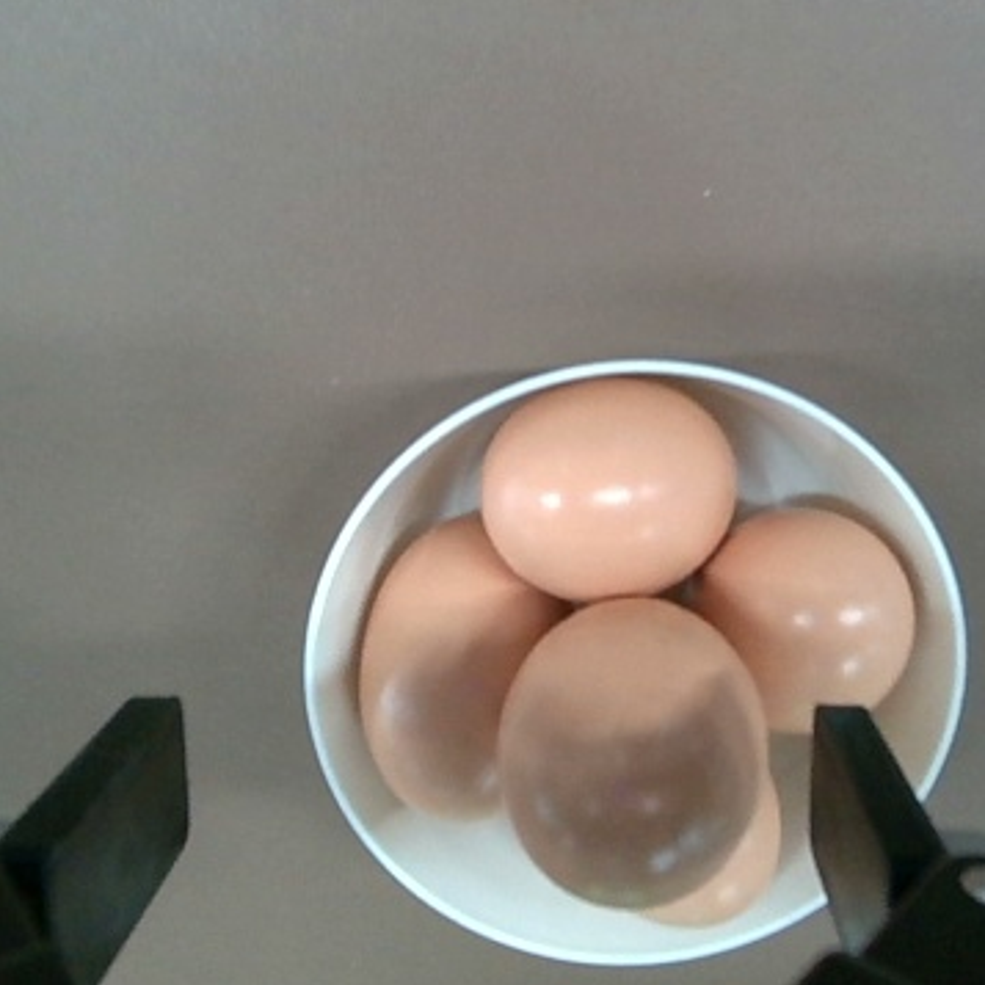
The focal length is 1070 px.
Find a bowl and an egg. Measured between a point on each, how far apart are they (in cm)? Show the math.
Bowl: at (801, 456), depth: about 19.8 cm
Egg: at (635, 732), depth: about 15.7 cm
Difference in the image plane: about 4.9 cm
Depth difference = 19.8 - 15.7 = 4.1 cm
Straight-line distance = sqrt(difference in the image plane^2 + depth difference^2) = sqrt(4.9^2 + 4.1^2) = 6.4 cm
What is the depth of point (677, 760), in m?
0.156
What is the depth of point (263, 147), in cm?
21.4
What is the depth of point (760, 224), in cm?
22.0
